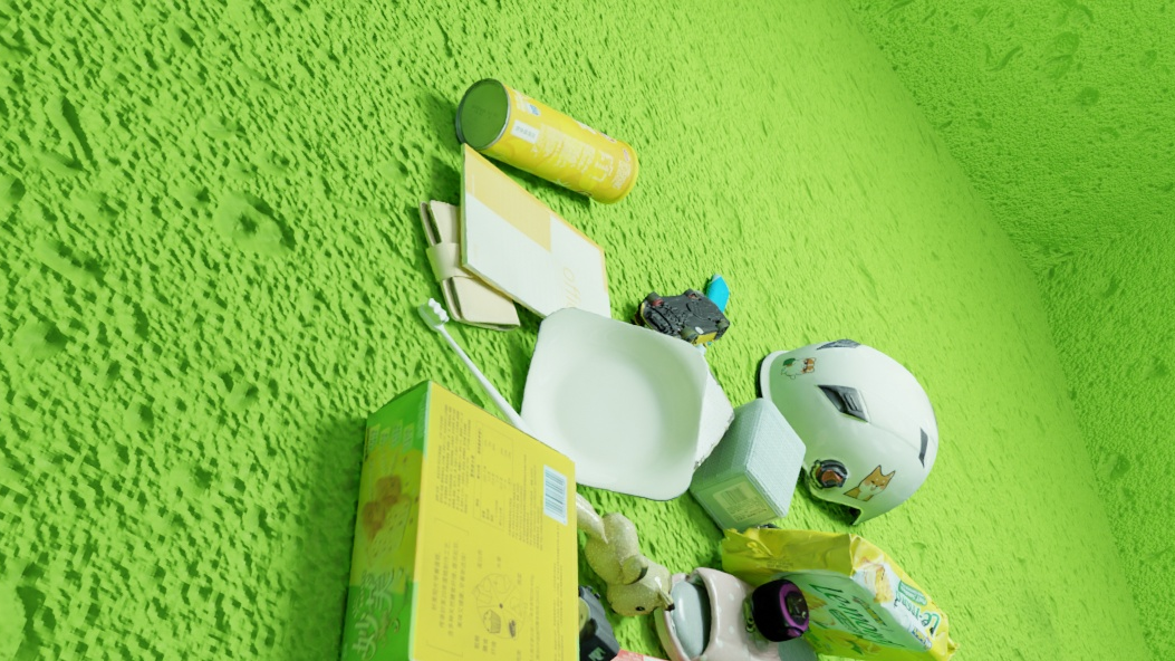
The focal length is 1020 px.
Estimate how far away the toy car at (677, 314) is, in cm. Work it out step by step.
Edges: (643, 299), (727, 329)
True span parallel to the image plane ≈ 10.0 cm
Span in pixels = √((727 - 643)² + (329 - 299)²) = 89 px
Depth = focal length × true span / span in pixels = 1020 × 10.0 / 89 = 114.6 cm
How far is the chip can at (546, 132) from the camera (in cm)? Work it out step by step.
Edges: (459, 102), (632, 188)
True span parallel to the image plane ≈ 19.7 cm
Span in pixels = √((632 - 459)² + (188 - 102)²) = 193 px
Depth = focal length × true span / span in pixels = 1020 × 19.7 / 193 = 104.1 cm
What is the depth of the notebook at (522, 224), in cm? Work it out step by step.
Edges: (460, 199), (610, 316)
True span parallel to the image plane ≈ 18.0 cm
Span in pixels = √((610 - 460)² + (316 - 199)²) = 190 px
Depth = focal length × true span / span in pixels = 1020 × 18.0 / 190 = 96.6 cm
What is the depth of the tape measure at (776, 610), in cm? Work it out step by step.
Edges: (779, 579), (779, 642)
True span parallel to the image plane ≈ 5.9 cm
Span in pixels = 642 - 579 = 63 px
Depth = focal length × true span / span in pixels = 1020 × 5.9 / 63 = 95.5 cm
